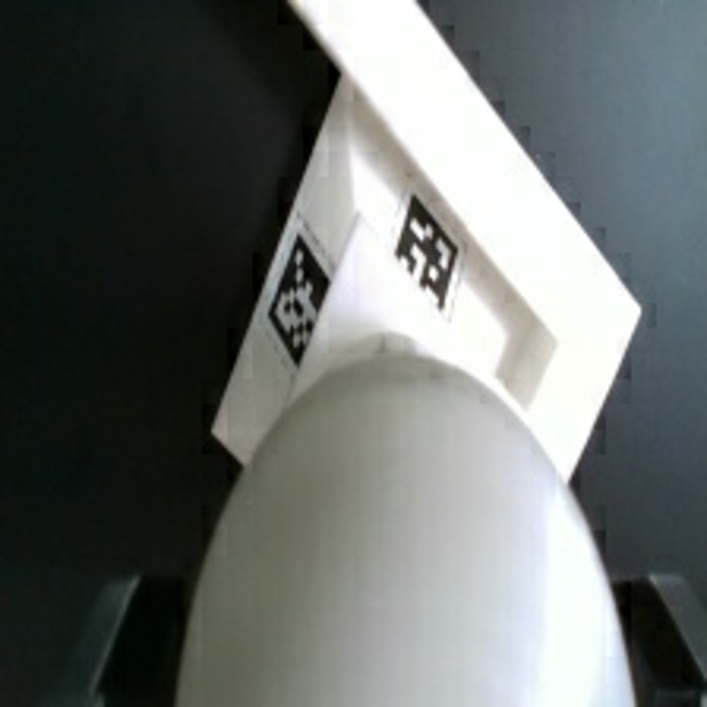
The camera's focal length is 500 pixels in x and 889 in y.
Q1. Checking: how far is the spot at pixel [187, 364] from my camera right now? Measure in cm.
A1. 19.2cm.

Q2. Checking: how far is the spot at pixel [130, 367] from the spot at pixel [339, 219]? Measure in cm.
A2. 8.8cm.

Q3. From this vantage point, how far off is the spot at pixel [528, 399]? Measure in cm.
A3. 17.5cm.

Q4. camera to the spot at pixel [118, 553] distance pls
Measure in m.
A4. 0.201m.

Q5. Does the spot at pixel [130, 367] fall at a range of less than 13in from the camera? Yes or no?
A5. Yes.

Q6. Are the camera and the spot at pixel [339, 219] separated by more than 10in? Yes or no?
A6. No.

